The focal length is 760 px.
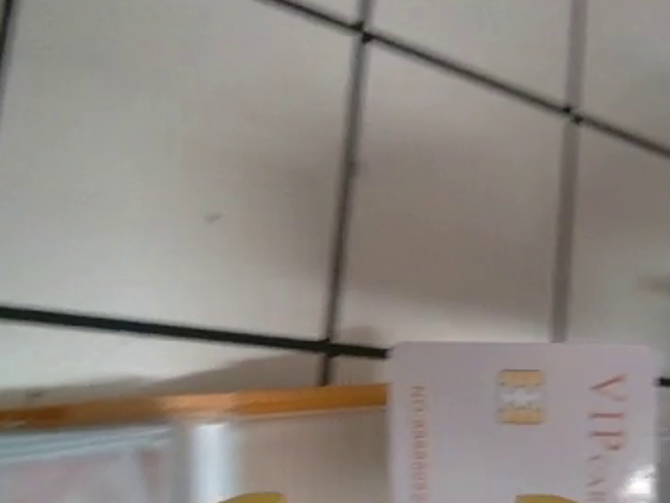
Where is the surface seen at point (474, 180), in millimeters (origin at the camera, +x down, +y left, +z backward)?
(-25, -49, -261)

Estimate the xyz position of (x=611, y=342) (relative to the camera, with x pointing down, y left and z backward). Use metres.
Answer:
(0.036, -0.111, -0.294)

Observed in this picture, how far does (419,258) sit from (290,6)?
0.288 ft

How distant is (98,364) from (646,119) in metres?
0.244

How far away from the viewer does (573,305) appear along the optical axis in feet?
0.931

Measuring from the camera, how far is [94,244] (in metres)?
0.193

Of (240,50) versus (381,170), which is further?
(381,170)

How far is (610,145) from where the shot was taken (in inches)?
11.84

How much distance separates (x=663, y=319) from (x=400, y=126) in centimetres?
15.3

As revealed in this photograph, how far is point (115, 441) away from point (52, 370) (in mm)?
23

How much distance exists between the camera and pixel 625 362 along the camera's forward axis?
14.5cm

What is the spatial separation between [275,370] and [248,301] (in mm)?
21

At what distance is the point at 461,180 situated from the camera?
258 millimetres

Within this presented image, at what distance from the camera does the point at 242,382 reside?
0.211 metres

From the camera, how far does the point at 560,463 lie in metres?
0.149

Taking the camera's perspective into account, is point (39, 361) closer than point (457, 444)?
No

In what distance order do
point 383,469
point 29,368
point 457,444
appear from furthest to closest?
point 383,469 > point 29,368 > point 457,444

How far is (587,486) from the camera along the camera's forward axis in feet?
0.483

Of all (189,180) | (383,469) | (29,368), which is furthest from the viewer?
(383,469)

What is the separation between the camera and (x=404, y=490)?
162mm

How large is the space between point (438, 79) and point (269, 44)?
0.208ft

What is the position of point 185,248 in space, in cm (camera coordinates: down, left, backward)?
(-0.1, 4.0, -20.5)
